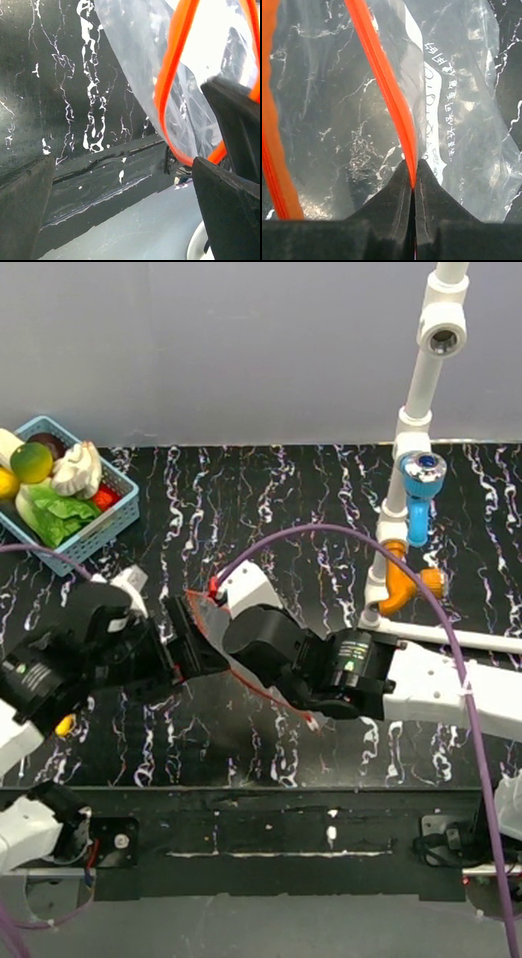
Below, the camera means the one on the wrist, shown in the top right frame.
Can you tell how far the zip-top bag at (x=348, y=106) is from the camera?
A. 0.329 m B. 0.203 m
A
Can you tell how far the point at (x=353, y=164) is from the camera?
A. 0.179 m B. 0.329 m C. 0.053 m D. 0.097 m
B
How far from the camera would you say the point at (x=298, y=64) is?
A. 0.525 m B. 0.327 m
B
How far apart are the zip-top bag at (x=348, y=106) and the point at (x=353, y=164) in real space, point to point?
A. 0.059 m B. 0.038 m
A
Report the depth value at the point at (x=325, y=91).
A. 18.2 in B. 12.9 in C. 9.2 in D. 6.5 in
B
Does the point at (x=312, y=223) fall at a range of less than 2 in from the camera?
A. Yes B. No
A
